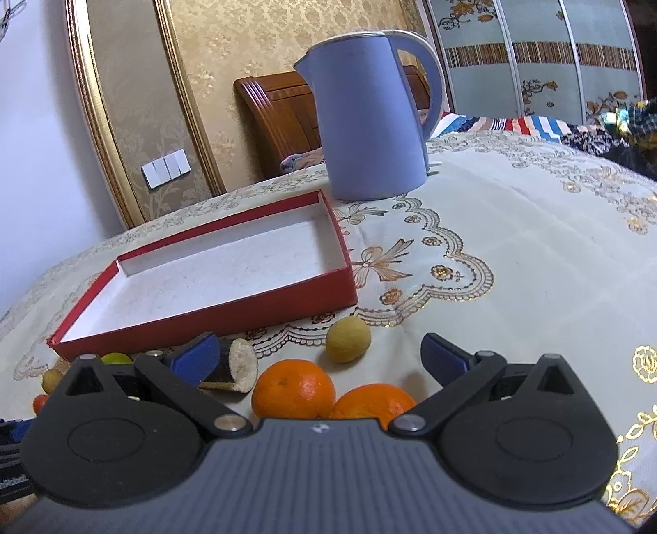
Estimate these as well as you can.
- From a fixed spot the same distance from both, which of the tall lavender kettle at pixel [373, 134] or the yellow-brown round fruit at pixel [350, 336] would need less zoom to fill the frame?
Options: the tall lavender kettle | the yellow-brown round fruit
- the tall lavender kettle
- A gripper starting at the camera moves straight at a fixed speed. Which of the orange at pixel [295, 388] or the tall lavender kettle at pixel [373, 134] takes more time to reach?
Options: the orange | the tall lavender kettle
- the tall lavender kettle
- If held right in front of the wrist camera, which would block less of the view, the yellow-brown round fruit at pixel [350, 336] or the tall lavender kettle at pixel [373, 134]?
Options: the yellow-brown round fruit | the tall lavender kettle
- the yellow-brown round fruit
